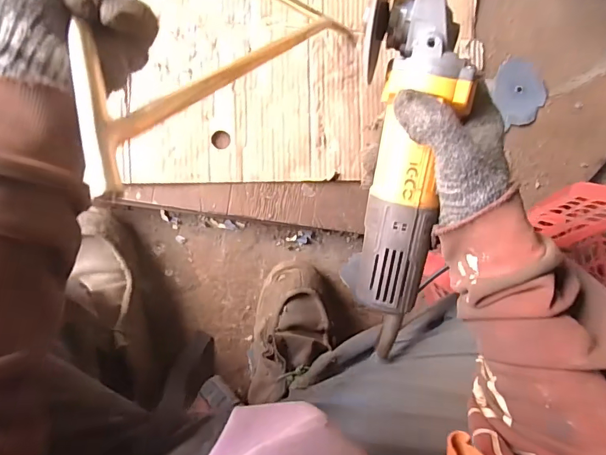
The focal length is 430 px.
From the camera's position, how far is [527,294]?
315 mm

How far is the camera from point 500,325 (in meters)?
0.33

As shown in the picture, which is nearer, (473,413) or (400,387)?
(473,413)

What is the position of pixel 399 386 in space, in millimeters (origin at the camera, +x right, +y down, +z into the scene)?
(96, 154, 428)

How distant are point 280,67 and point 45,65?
363 mm

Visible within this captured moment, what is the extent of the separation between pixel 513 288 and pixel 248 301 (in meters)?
0.42

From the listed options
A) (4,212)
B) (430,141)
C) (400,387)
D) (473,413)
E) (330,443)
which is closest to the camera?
(330,443)

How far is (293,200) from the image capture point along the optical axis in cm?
60.9

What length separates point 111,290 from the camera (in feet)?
1.84

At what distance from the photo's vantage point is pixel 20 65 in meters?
0.26

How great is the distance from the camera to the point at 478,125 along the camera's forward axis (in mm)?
323

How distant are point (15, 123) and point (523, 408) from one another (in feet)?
1.29

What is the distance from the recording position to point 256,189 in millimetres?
602

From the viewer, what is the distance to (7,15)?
9.95 inches

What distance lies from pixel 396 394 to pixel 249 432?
0.20 m

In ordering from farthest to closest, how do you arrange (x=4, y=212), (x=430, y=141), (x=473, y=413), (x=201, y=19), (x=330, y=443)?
1. (x=201, y=19)
2. (x=473, y=413)
3. (x=430, y=141)
4. (x=4, y=212)
5. (x=330, y=443)

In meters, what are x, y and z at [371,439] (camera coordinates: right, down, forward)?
(0.066, 0.200, 0.418)

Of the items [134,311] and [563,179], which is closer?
[134,311]

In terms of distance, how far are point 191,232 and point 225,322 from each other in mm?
144

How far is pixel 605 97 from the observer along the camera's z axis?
64.2 centimetres

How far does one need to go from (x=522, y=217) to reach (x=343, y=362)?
306mm

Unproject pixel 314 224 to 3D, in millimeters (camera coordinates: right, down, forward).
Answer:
(17, -7, 616)
